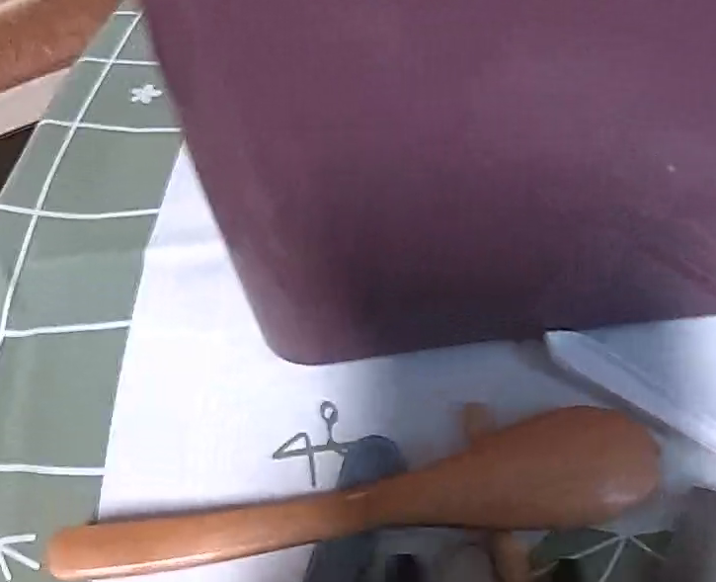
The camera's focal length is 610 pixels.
In this image, the depth of the surface at (154,337) is roughly 17.4 cm.
The Euclidean distance from the surface at (154,337) to the surface at (658,19) measures 15.1 cm.
The surface at (124,522) appears at a camera distance of 13.8 cm.
